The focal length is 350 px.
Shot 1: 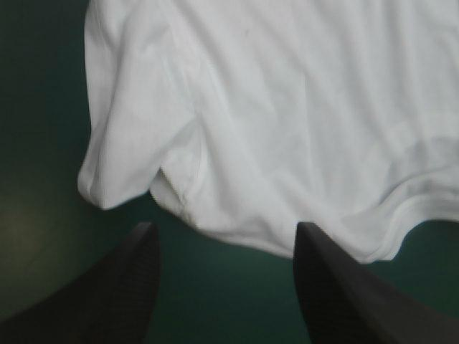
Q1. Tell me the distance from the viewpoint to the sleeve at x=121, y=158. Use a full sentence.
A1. The estimated depth of the sleeve at x=121, y=158 from the camera is 25.7 centimeters.

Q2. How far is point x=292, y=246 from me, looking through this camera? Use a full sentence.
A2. Relative to the camera, point x=292, y=246 sits at a depth of 31.2 centimeters.

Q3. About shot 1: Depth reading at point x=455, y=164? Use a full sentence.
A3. Along the camera's viewing axis, point x=455, y=164 is 33.9 centimeters out.

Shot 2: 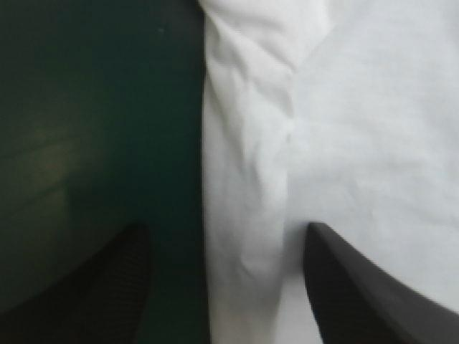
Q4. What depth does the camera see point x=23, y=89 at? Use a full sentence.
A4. In camera coordinates, point x=23, y=89 has a depth of 10.8 centimeters.

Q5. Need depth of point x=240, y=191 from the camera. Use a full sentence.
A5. Point x=240, y=191 sits 11.1 centimeters from the camera.

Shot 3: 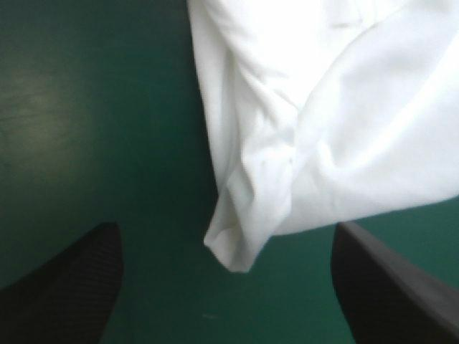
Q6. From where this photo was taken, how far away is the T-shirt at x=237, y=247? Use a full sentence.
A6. The T-shirt at x=237, y=247 is at a depth of 13.8 centimeters.

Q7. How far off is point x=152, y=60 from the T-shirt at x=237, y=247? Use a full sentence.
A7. The actual distance between the T-shirt at x=237, y=247 and point x=152, y=60 is close to 8.1 centimeters.

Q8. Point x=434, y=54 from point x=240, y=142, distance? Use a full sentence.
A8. distance from point x=434, y=54 to point x=240, y=142 is roughly 8.1 centimeters

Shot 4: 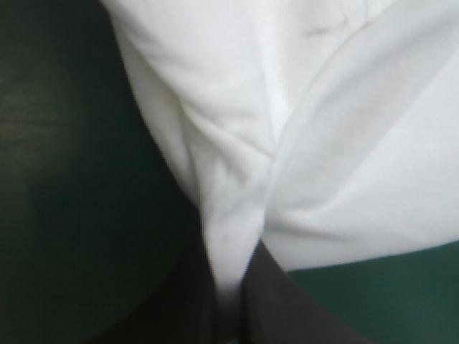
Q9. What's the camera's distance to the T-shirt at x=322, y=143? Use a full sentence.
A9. The photo places the T-shirt at x=322, y=143 at a depth of 10.7 centimeters.

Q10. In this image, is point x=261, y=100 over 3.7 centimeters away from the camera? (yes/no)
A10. yes

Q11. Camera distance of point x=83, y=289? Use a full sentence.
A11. The photo places point x=83, y=289 at a depth of 12.5 centimeters.

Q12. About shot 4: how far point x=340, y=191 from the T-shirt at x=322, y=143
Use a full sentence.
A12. In the real scene, point x=340, y=191 and the T-shirt at x=322, y=143 are separated by 1.8 centimeters, point to point.

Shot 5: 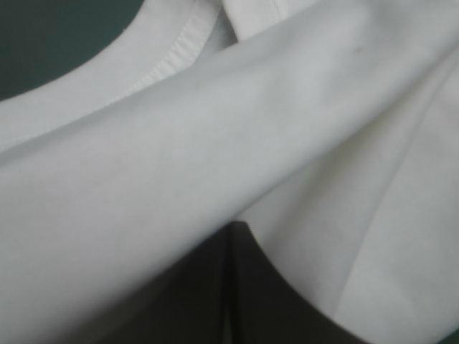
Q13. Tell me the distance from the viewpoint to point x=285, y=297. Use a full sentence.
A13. The z-distance from the camera to point x=285, y=297 is 7.4 centimeters.

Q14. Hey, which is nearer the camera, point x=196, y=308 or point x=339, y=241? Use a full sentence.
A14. Depth-wise, of point x=196, y=308 and point x=339, y=241, the nearer is point x=196, y=308.

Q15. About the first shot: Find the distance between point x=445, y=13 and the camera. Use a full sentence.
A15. Point x=445, y=13 is at a depth of 34.7 centimeters.

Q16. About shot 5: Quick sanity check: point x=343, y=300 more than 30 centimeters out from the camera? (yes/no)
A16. no

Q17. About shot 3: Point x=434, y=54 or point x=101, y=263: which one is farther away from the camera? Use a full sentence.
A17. Of point x=434, y=54 and point x=101, y=263, the one farther from the camera is point x=434, y=54.

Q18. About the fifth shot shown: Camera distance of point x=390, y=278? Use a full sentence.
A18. Point x=390, y=278 has a depth from the camera of 13.6 centimeters.

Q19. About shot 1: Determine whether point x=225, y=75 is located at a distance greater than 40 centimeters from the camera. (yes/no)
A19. no

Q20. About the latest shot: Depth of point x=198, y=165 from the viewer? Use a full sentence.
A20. From the lens, point x=198, y=165 is about 10.6 centimeters away.

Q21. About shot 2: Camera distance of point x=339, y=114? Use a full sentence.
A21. The range from the camera to point x=339, y=114 is 11.7 centimeters.

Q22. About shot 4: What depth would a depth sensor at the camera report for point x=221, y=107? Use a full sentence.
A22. The camera's distance to point x=221, y=107 comes out to 8.7 centimeters.

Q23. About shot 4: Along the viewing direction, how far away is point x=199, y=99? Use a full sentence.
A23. Point x=199, y=99 is at a depth of 8.6 centimeters.

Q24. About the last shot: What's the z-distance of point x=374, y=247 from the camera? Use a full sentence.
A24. Point x=374, y=247 sits 13.9 centimeters from the camera.

